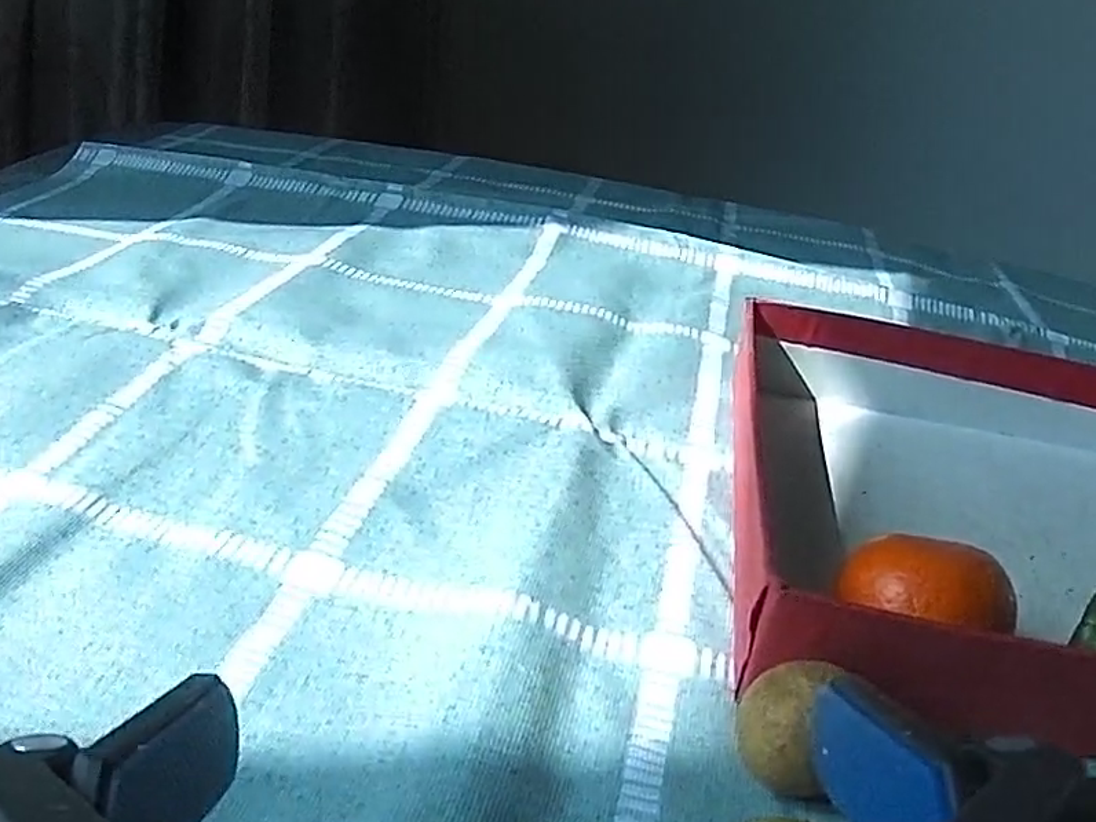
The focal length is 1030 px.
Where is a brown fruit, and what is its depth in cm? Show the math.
Position in the image: (781, 720)
Edge pixels: (771, 793), (796, 661)
Apparent size = sqrt((796 - 771)^2 + (793 - 661)^2) = 134 px
Real size: about 2.7 cm
Distance from the camera = focal length * real size / apparent size = 1030 * 2.7 / 134 = 20.8 cm
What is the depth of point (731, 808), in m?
0.196
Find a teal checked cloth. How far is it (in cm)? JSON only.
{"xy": [145, 449], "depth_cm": 28.7}
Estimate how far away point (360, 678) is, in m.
0.216
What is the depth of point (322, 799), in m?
0.182
